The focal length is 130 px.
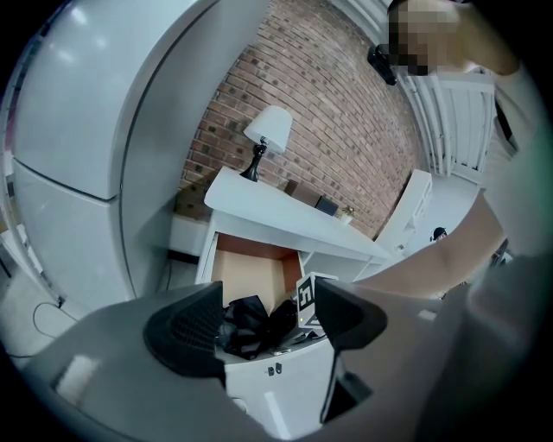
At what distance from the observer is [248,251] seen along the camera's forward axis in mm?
436

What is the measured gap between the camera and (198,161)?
629 millimetres

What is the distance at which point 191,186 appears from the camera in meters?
0.68

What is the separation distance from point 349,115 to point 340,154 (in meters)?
0.32

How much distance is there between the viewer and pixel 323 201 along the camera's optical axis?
0.86m

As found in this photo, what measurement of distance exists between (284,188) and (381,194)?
128.1 cm

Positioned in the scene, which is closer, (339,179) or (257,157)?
(257,157)

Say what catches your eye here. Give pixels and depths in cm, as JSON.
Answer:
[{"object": "white-shaded lamp", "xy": [269, 138], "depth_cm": 48.7}, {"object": "brick wall", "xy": [338, 111], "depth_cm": 71.2}]

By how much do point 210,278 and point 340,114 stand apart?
3.882 ft

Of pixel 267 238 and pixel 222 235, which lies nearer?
pixel 267 238

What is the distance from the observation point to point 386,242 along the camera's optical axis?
144.3cm

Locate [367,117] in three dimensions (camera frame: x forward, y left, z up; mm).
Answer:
(786, -789, 860)

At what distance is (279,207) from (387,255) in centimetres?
88.1

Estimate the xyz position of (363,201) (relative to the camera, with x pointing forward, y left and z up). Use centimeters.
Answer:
(121.6, -94.7, 19.3)

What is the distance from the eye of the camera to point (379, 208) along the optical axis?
4.560ft

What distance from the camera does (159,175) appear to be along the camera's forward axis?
31.8cm

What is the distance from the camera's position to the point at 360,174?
1037 millimetres

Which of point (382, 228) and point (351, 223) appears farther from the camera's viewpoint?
point (382, 228)
